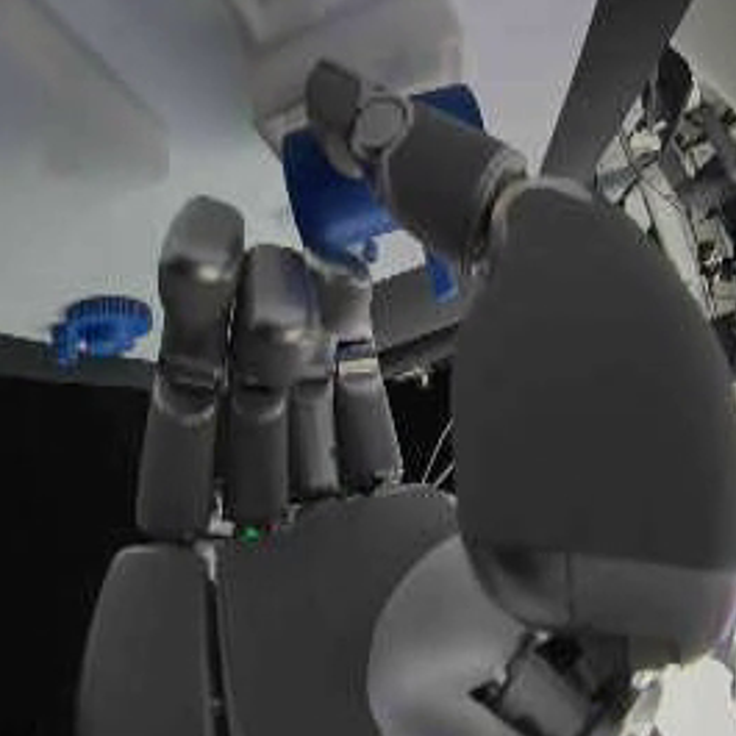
(1) Quick one: the gear @ (101,331) nearer the lens than the surface at (254,62)?
Solution: No.
(2) Quick one: the surface at (145,290) nearer the lens than the surface at (492,51)?
Solution: No.
(3) Quick one: the surface at (517,87) nearer the lens than the surface at (604,101)?
Solution: Yes.
